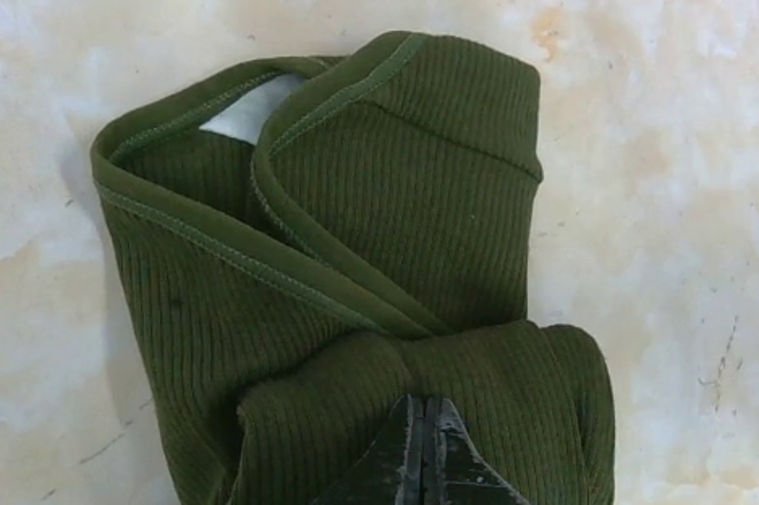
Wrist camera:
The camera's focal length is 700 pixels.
What is the separation between the fingertips and the olive fabric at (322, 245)? Use centimeters.
Close to 4.4 cm.
